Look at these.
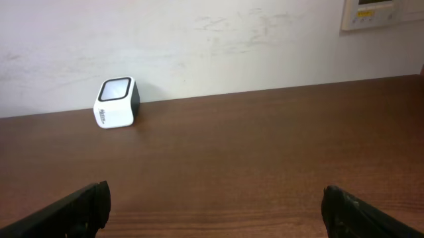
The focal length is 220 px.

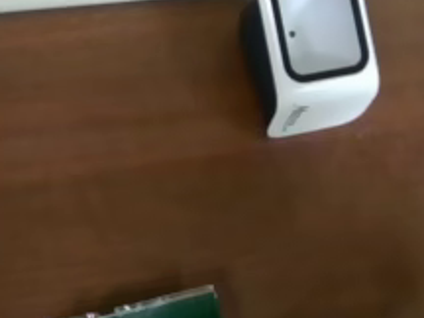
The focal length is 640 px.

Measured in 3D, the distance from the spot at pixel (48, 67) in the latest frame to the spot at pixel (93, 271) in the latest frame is 17.3 cm.
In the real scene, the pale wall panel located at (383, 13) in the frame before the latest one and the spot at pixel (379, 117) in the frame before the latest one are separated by 27.4 cm, point to point.
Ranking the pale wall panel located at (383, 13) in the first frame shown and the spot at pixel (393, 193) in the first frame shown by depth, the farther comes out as the pale wall panel located at (383, 13) in the first frame shown.
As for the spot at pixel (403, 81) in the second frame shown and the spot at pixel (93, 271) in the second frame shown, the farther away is the spot at pixel (403, 81) in the second frame shown.
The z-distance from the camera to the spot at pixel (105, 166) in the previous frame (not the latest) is 39.9 cm.
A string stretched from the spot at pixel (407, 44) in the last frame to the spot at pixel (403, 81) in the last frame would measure 4.0 cm.
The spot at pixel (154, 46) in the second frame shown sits 55.4 cm from the camera.
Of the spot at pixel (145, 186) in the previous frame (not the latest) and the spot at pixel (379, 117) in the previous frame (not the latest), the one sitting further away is the spot at pixel (379, 117) in the previous frame (not the latest).
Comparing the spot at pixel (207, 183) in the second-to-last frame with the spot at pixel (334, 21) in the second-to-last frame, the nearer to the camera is the spot at pixel (207, 183) in the second-to-last frame.
